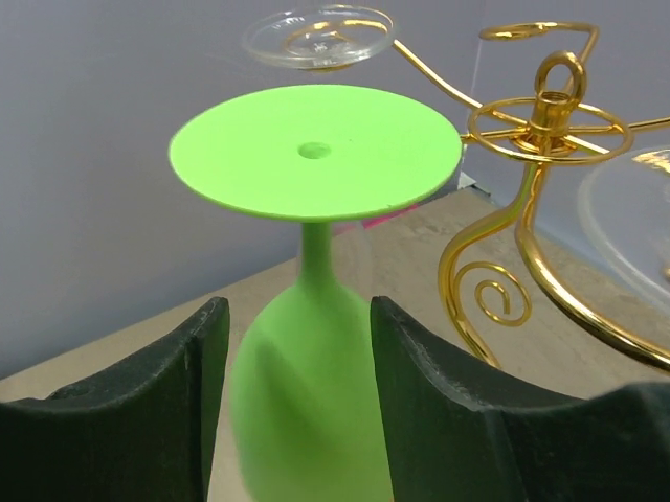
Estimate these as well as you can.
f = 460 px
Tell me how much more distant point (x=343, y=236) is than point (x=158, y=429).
571 millimeters.
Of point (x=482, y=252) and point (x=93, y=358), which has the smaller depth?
Point (x=93, y=358).
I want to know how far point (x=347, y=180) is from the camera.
108 millimeters.
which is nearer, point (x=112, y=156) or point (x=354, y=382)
Point (x=354, y=382).
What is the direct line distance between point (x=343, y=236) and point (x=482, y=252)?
185 millimeters.
